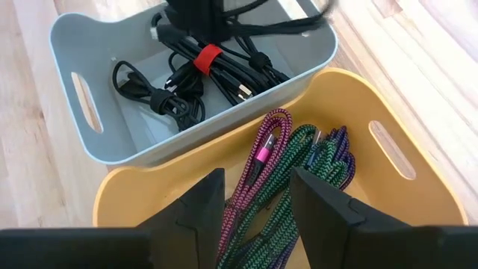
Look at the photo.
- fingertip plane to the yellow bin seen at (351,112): 86 mm
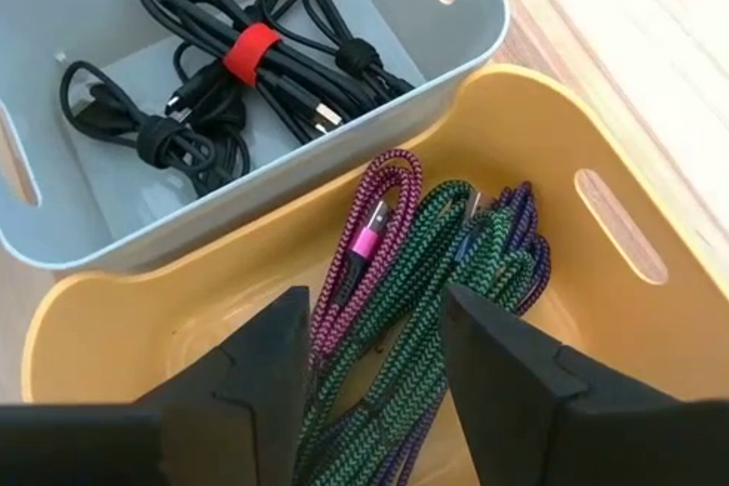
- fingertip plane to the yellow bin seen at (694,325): 38 mm
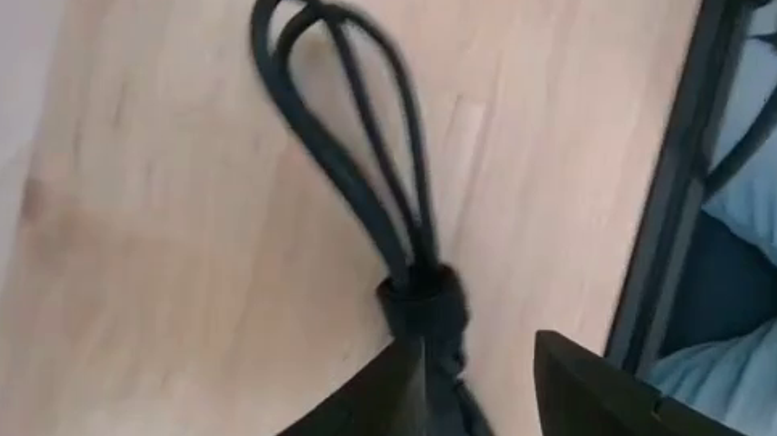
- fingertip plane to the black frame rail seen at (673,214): 67 mm
